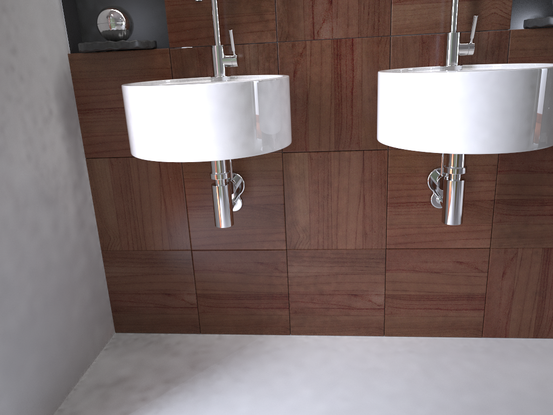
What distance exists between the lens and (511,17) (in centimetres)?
138

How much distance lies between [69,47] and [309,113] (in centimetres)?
74

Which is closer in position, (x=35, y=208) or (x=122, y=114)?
(x=35, y=208)

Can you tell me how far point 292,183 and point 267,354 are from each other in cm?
56

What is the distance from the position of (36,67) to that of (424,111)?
100cm

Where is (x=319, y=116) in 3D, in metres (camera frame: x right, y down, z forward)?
(0.13, -0.27, 1.41)

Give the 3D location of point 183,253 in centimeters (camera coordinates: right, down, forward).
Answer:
(-31, 15, 159)

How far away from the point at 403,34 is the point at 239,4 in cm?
46

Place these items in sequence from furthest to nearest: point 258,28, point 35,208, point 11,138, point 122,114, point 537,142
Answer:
point 122,114 > point 258,28 > point 35,208 > point 11,138 > point 537,142

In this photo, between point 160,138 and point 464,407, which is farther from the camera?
point 464,407

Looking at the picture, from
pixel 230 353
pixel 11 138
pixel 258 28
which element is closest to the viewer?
pixel 11 138

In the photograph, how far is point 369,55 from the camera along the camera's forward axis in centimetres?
135

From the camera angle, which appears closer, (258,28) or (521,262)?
(258,28)

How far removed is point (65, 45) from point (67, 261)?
0.64 meters

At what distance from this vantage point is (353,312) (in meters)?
1.59

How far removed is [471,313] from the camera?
5.09ft

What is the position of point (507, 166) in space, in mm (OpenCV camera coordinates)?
(676, -119, 1400)

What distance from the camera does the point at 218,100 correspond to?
1025 millimetres

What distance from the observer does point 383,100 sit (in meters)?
1.13

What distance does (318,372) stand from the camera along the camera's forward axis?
1446 millimetres

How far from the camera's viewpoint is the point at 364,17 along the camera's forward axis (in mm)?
1317

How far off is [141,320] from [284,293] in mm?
523

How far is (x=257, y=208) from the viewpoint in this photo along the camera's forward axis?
151 centimetres
